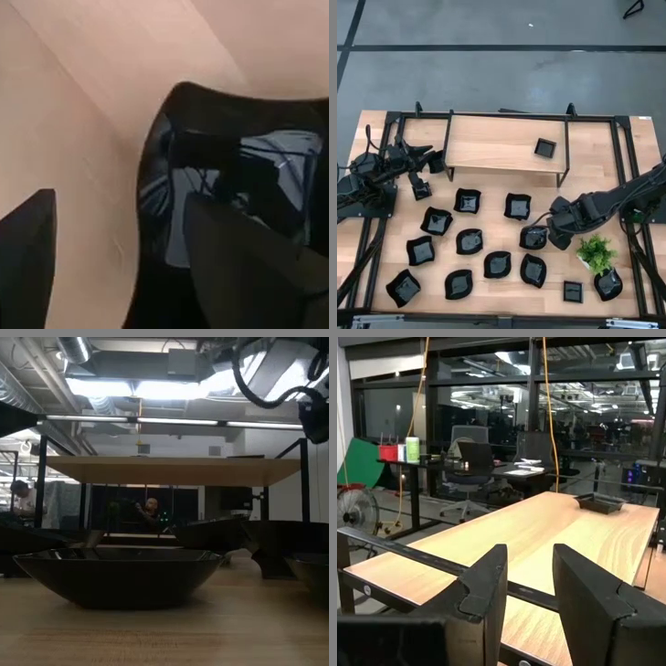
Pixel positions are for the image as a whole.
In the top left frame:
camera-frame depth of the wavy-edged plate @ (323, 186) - 13.5cm
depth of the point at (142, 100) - 15.1cm
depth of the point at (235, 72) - 15.5cm
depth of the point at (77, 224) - 16.0cm
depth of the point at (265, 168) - 13.0cm
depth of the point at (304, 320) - 6.6cm
